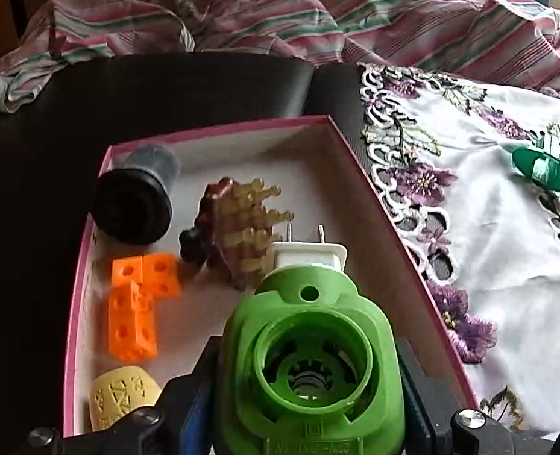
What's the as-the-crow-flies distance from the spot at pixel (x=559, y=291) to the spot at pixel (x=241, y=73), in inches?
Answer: 16.8 in or so.
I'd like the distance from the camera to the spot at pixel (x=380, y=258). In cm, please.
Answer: Roughly 22.9 cm from the viewpoint.
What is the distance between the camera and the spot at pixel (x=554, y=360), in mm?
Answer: Roughly 183 mm from the viewpoint.
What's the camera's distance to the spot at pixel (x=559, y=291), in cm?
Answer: Roughly 22.2 cm from the viewpoint.
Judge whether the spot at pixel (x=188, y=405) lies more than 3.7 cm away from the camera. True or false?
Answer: True
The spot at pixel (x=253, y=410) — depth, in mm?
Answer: It's roughly 78 mm from the lens.
